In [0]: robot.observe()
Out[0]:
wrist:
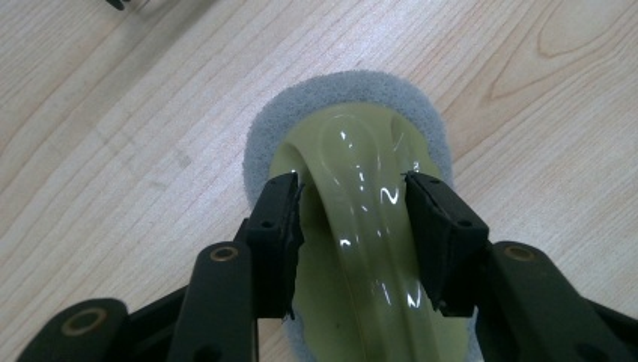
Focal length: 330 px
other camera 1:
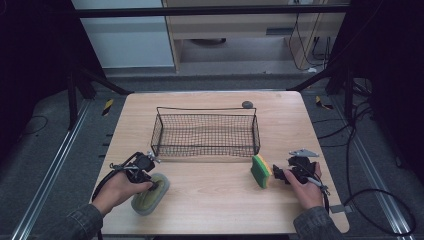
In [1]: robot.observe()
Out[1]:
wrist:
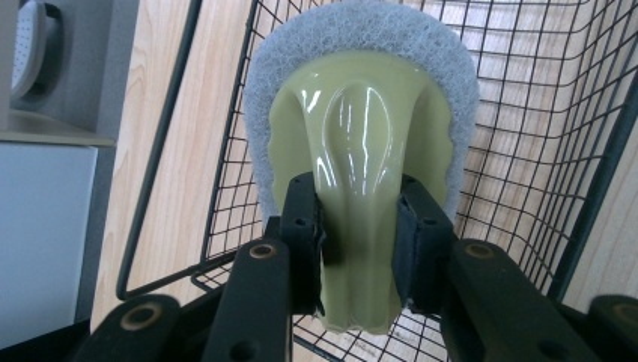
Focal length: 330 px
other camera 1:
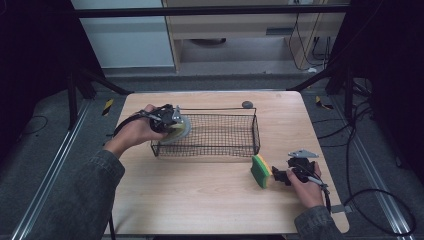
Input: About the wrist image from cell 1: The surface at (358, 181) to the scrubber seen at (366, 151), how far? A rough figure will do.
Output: 8 mm
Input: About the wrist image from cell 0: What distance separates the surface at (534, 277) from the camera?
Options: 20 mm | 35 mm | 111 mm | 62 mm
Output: 62 mm
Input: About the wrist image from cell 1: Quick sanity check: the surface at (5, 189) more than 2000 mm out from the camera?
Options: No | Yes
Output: No
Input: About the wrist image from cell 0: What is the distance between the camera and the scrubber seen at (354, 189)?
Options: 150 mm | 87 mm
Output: 87 mm
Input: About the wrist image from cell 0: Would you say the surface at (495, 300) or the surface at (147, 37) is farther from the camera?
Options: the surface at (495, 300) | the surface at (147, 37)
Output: the surface at (147, 37)
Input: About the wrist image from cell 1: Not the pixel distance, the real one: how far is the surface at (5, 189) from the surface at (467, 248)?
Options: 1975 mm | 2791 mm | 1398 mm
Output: 1398 mm
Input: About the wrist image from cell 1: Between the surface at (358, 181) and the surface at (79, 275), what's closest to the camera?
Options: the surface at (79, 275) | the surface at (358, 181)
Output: the surface at (358, 181)
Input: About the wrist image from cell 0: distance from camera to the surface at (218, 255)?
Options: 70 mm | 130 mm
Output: 70 mm
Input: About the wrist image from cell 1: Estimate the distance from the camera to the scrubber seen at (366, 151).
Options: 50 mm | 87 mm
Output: 87 mm
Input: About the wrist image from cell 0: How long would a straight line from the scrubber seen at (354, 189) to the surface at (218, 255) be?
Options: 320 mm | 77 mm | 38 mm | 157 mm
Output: 38 mm
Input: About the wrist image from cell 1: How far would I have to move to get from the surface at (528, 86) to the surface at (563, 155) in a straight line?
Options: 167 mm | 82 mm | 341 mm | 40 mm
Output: 40 mm
